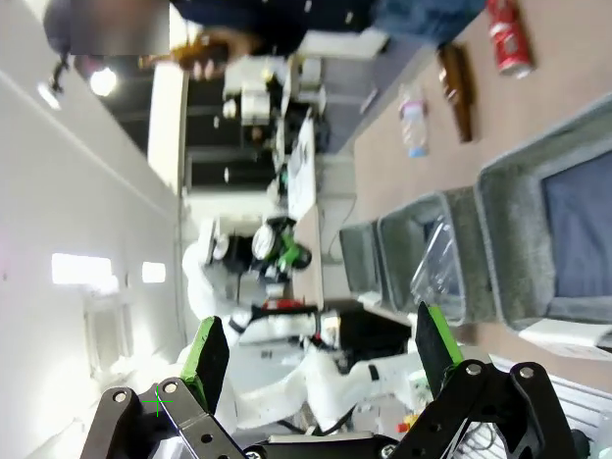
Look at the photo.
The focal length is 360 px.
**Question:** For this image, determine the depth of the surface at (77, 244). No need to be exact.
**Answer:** About 2.4 m

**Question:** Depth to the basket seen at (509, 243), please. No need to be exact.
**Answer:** About 0.4 m

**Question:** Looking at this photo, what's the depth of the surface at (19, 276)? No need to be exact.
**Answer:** About 1.6 m

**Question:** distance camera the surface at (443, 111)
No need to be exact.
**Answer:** About 0.6 m

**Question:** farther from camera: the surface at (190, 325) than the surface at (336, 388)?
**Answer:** Yes

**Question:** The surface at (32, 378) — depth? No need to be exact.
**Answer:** About 1.5 m

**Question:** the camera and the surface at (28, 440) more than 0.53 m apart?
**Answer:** Yes

